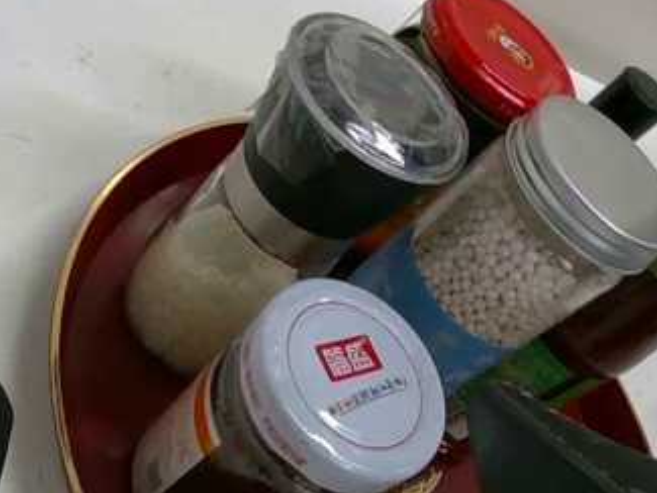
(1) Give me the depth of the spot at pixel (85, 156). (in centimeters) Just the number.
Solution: 33.7
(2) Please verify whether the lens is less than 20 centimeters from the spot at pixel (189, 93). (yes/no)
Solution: No.
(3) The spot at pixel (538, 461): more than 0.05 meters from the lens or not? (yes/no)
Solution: Yes.
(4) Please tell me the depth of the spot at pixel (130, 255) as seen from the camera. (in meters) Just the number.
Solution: 0.313
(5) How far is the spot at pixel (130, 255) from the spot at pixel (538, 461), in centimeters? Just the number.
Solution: 23.0
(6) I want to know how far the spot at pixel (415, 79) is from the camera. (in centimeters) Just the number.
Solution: 24.3
